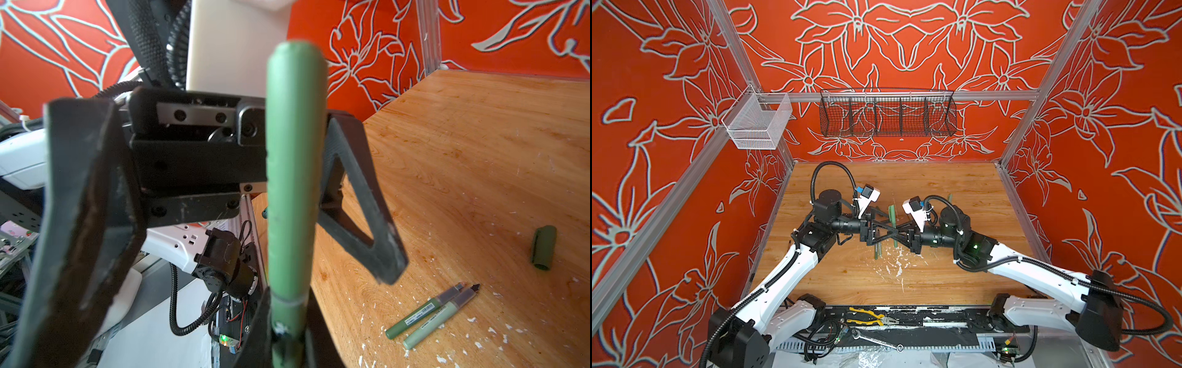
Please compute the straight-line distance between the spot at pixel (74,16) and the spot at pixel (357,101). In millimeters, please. 719 mm
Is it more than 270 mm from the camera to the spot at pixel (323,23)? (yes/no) Yes
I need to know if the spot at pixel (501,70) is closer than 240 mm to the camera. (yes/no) No
